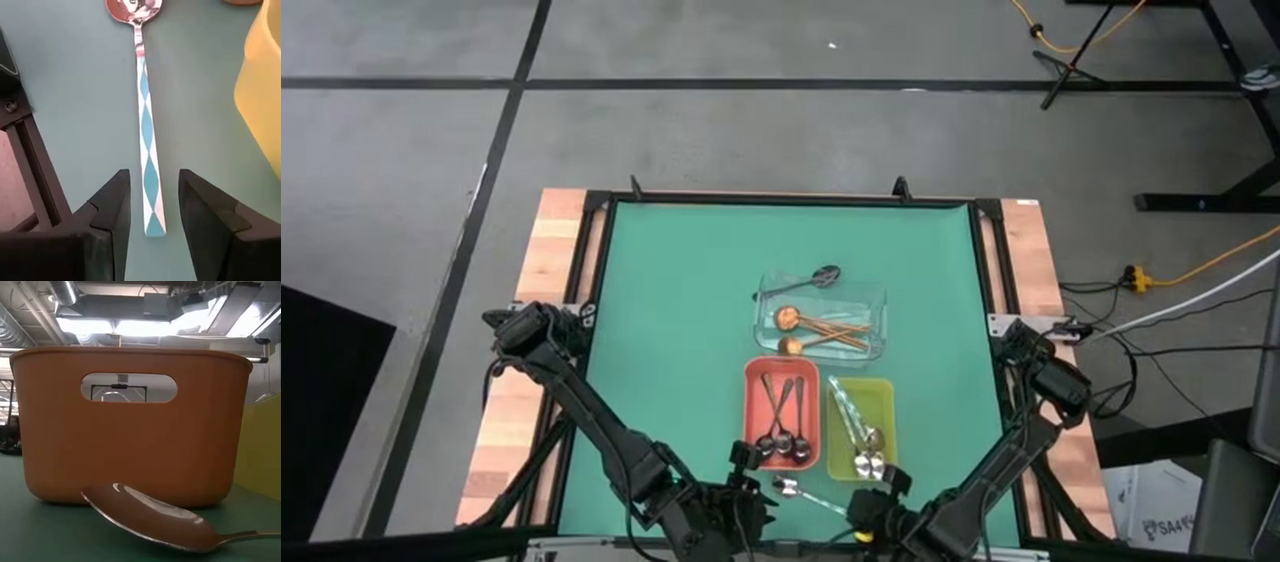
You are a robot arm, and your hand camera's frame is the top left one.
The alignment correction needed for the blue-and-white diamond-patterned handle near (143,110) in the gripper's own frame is 0 cm to the left and 2 cm up.
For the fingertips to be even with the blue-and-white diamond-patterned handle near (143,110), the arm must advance 5 cm.
